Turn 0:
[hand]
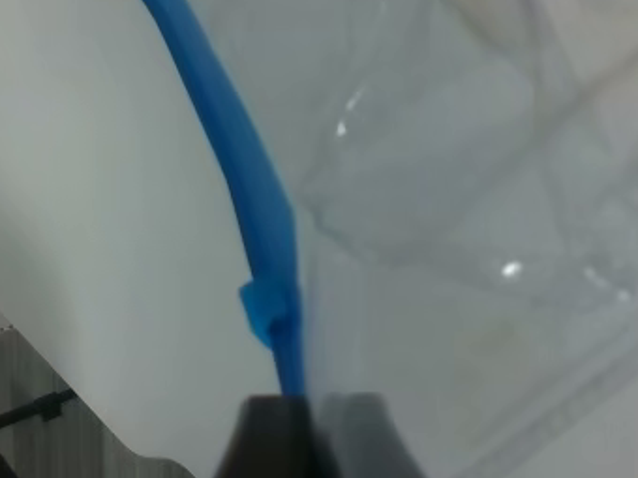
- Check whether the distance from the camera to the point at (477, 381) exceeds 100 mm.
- Yes.
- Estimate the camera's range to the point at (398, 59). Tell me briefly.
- Roughly 308 mm.
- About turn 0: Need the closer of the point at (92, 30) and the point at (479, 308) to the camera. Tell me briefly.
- The point at (479, 308).
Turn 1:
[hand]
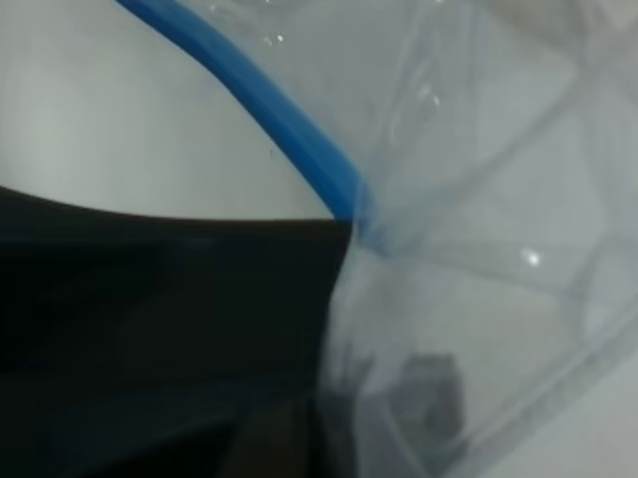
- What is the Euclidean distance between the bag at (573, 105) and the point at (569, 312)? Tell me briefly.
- My estimate is 48 mm.
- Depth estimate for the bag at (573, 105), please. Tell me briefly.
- 253 mm or so.
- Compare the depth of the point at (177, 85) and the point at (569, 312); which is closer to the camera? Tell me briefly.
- The closer one is the point at (569, 312).
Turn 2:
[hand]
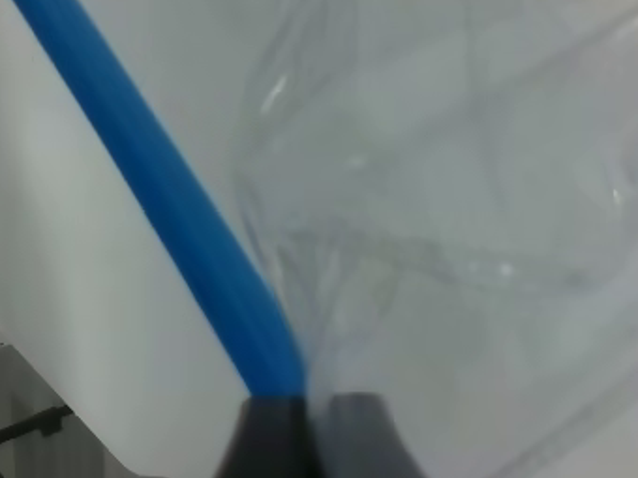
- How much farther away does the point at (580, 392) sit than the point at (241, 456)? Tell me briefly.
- 181 mm farther.
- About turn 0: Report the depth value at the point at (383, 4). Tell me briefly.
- I'd estimate 308 mm.
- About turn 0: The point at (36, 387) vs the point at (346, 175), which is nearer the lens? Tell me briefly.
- The point at (346, 175) is the nearer one.
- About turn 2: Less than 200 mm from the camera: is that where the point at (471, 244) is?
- No.
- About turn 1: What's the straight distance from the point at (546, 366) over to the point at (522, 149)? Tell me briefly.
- The distance is about 53 mm.
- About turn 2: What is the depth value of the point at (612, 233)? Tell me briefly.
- Depth: 266 mm.
